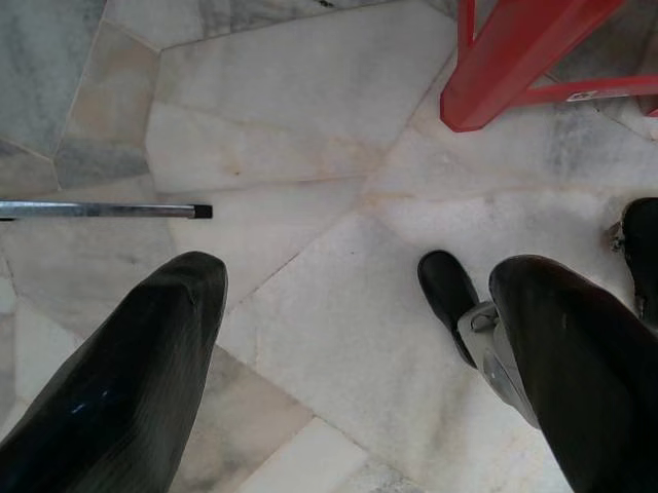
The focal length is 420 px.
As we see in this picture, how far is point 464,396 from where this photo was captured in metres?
0.666

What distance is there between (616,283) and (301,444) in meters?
0.561

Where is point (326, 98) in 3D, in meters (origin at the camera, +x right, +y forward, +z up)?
(-0.011, 0.659, 0.236)

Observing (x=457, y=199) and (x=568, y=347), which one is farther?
(x=457, y=199)

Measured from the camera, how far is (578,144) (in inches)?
24.61

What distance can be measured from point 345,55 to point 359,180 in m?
0.195

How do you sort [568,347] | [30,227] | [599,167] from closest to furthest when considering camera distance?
[568,347] → [599,167] → [30,227]

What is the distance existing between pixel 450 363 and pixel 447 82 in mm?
430

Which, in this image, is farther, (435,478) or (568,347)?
(435,478)

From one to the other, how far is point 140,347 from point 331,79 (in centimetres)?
65.7

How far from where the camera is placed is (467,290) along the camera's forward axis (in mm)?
629

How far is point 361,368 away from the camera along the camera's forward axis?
68.1 cm

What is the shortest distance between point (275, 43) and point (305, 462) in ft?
2.266

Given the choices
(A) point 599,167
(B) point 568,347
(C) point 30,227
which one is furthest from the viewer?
(C) point 30,227

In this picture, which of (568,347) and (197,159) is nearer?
(568,347)

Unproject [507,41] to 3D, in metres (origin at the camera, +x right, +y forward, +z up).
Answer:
(0.169, 0.406, 0.201)

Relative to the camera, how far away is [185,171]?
2.274ft

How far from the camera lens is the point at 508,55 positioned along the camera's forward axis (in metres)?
0.415

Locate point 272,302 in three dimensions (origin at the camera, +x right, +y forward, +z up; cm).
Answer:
(-10.0, 69.0, -9.1)

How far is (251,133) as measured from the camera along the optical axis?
67.7 cm

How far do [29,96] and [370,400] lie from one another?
30.62 inches

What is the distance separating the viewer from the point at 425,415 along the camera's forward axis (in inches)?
26.58

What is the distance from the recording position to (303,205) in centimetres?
67.4
